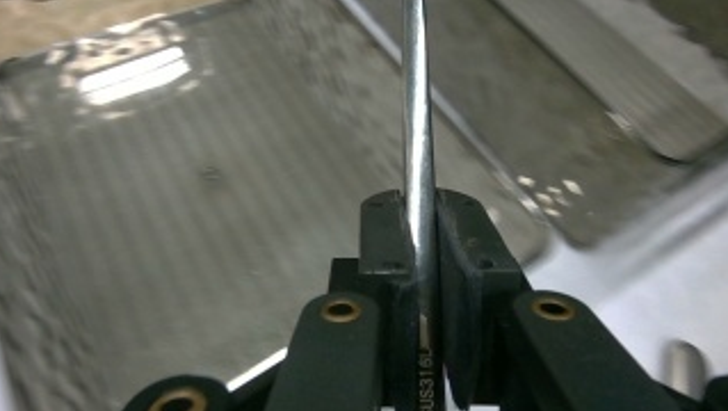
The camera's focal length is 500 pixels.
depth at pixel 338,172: 25.4 cm
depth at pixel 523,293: 7.5 cm
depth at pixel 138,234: 22.9 cm
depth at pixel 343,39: 22.6 cm
